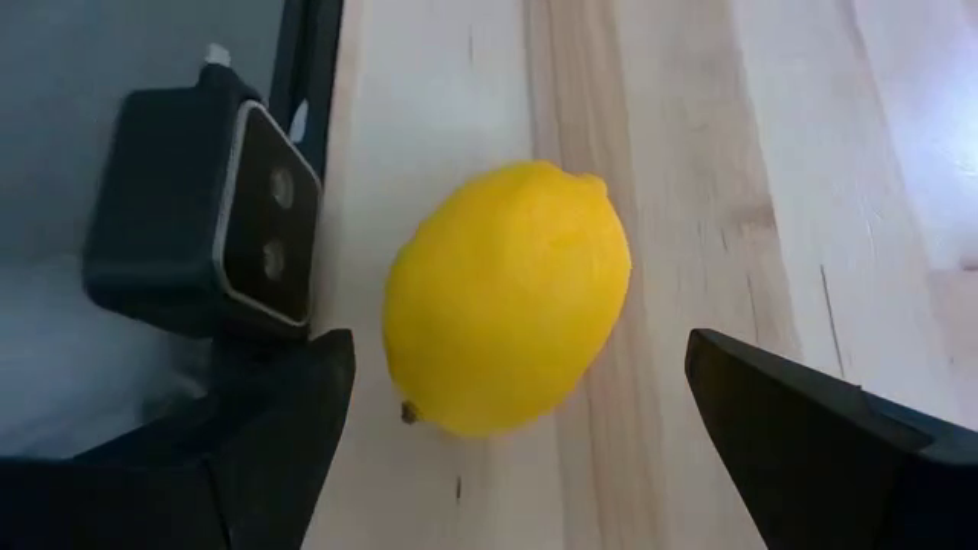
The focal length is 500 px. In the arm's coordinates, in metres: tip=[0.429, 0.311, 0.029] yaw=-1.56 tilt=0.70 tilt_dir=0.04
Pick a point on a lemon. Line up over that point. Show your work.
Lemon: pixel (508, 281)
Where the gripper would land: (536, 358)
Gap right in the image ≈ -0.006 m
Gap up in the image ≈ 0.011 m
Image right, in the arm's axes = (cos(yaw), sin(yaw)) = (cos(-1.56), sin(-1.56)) = (0.011, -1.000)
Image up, in the arm's axes = (-sin(yaw), cos(yaw)) = (1.000, 0.011)
Move = gap right · image right + gap up · image up = -0.006 · (0.011, -1.000) + 0.011 · (1.000, 0.011) = (0.011, 0.006) m
Target = tip + move = (0.429, 0.311) + (0.011, 0.006) = (0.440, 0.317) m
Length of the move = √(0.011² + 0.006²) = 0.013 m
Lined up already (within 0.02 m)? 0.013 < 0.02, so yes
